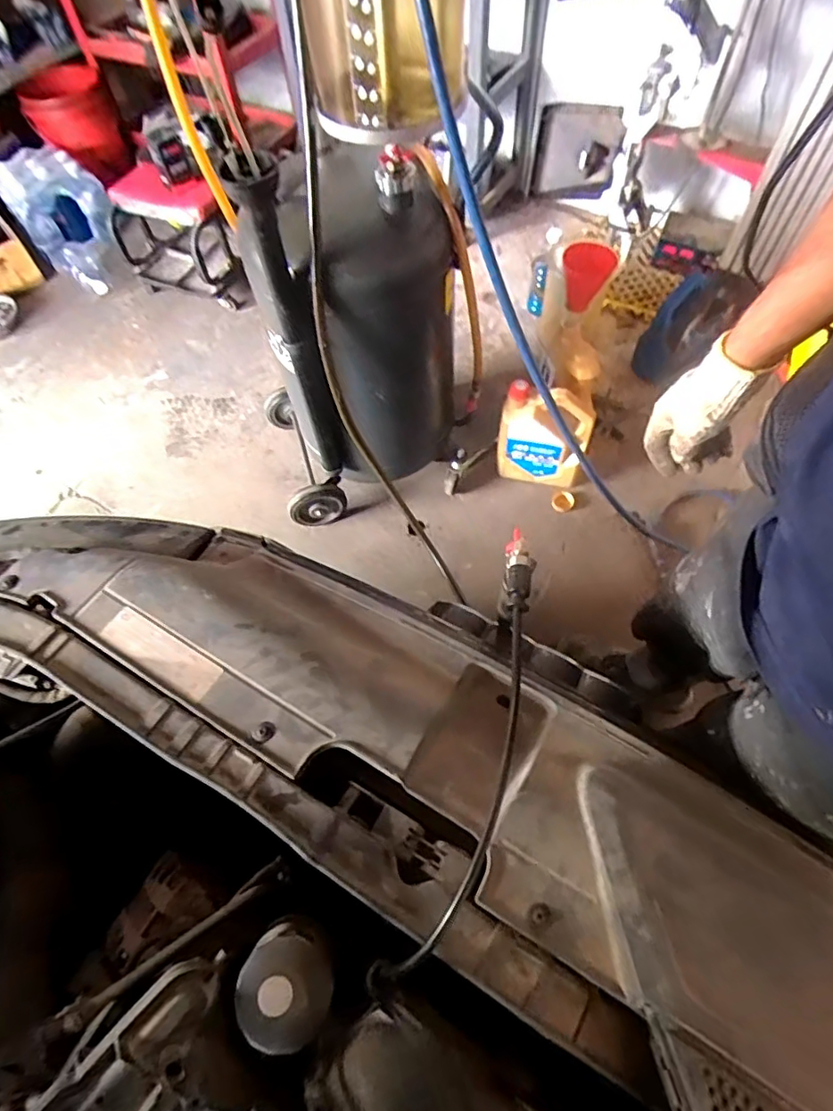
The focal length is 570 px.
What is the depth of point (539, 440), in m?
1.365
